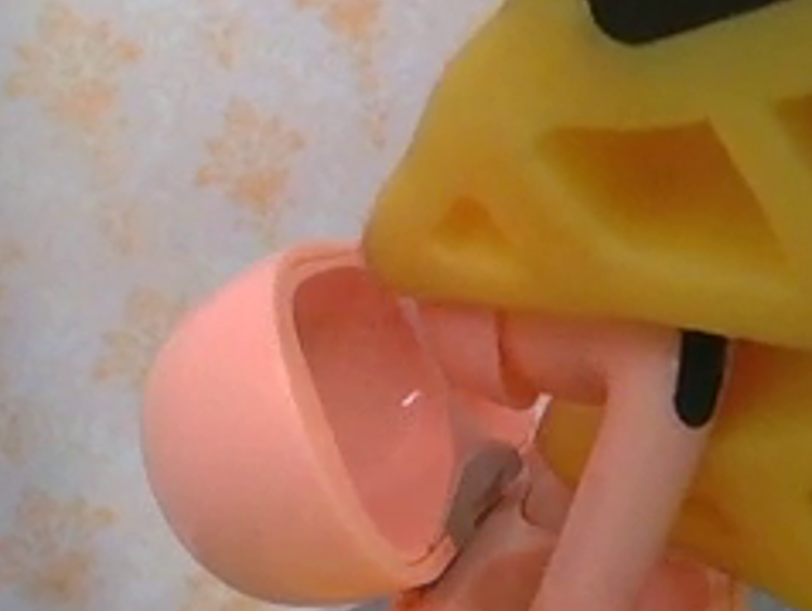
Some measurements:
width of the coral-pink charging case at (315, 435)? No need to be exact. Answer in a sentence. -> My estimate is 2 centimetres.
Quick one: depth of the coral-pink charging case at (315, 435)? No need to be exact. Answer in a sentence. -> It's 7 centimetres away.
